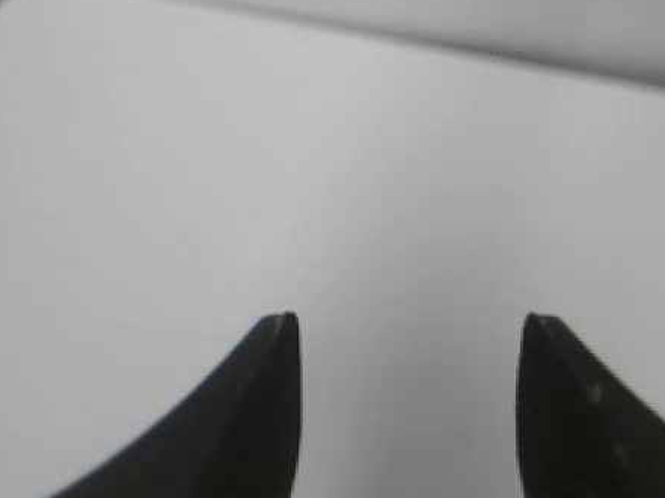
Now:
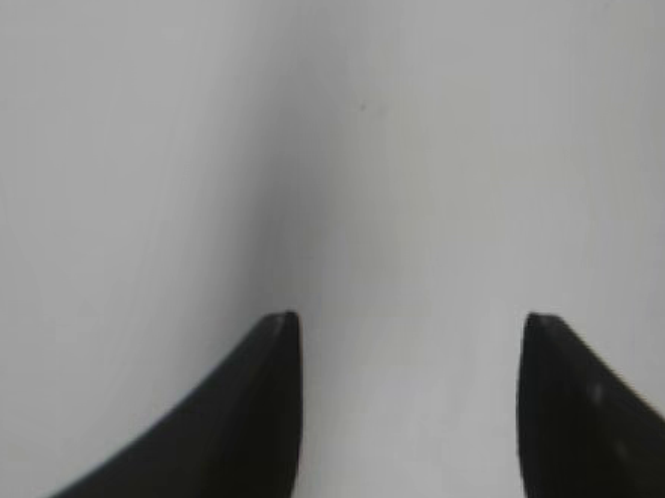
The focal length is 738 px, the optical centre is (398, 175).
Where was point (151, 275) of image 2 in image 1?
out of view
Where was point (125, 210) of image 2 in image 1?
out of view
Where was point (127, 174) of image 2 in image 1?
out of view
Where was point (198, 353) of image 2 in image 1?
out of view
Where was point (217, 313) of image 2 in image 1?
out of view
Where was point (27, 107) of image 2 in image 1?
out of view
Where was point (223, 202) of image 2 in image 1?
out of view
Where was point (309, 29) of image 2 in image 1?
out of view
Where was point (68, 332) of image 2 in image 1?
out of view
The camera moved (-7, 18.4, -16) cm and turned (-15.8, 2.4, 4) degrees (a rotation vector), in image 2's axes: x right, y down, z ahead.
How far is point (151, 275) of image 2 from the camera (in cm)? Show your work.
Same point in image 1: out of view, so can't triangulate
Estimated depth ≈ 34.7 cm
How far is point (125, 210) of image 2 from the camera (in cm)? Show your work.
Same point in image 1: out of view, so can't triangulate
Estimated depth ≈ 35.4 cm
